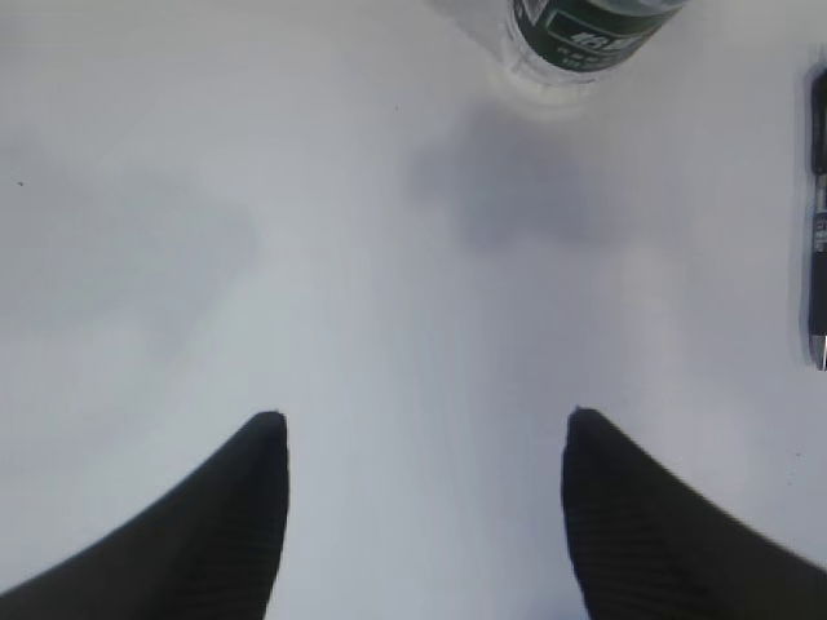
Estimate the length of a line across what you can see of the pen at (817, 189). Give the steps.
Real size: about 12.6 cm
Edges: (817, 78), (817, 364)
Apparent size = 364 - 78 = 286 px
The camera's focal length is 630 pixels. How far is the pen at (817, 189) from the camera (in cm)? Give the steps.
Depth = focal length * real size / apparent size = 630 * 12.6 / 286 = 27.8 cm
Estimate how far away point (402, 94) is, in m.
0.27
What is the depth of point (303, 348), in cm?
26.9
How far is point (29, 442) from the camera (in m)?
0.26
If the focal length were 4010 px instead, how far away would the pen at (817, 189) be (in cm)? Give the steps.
Depth = focal length * real size / apparent size = 4010 * 12.6 / 286 = 176.7 cm
